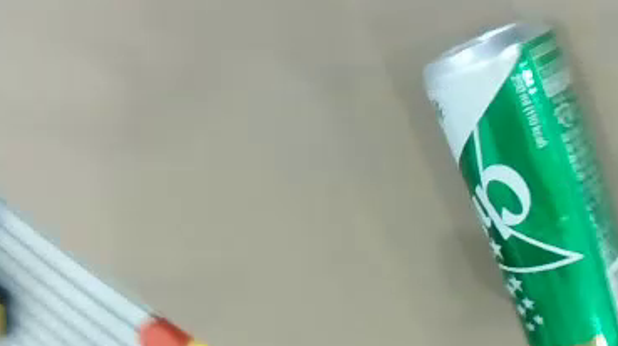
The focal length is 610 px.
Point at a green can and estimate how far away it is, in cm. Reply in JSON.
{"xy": [499, 89], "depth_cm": 19.1}
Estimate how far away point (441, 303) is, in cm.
26.6
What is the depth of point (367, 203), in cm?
25.8
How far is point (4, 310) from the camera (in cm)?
57.8
